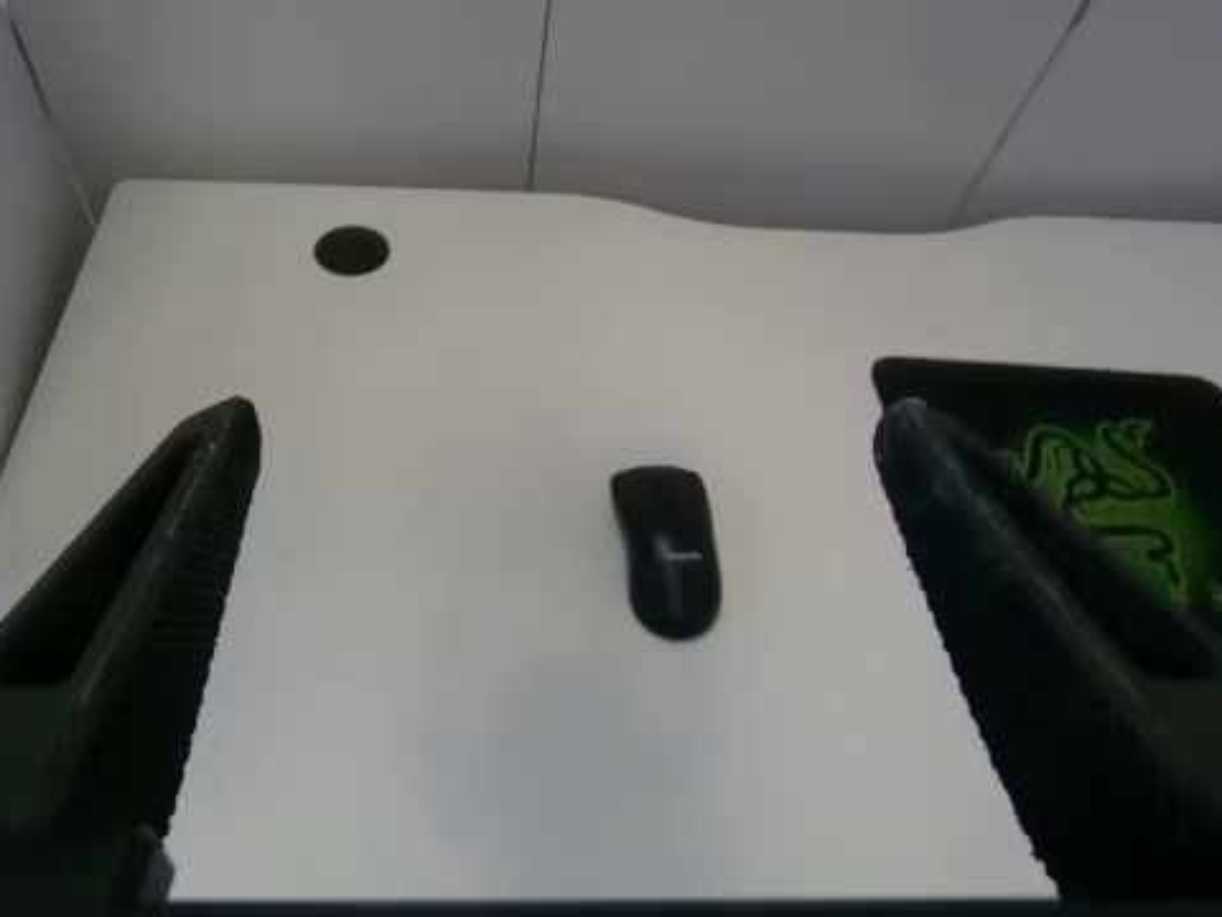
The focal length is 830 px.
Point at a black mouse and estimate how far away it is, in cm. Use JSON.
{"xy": [658, 495], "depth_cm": 49.0}
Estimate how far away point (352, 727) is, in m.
0.431
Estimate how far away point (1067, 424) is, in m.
0.592
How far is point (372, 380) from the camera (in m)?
0.572
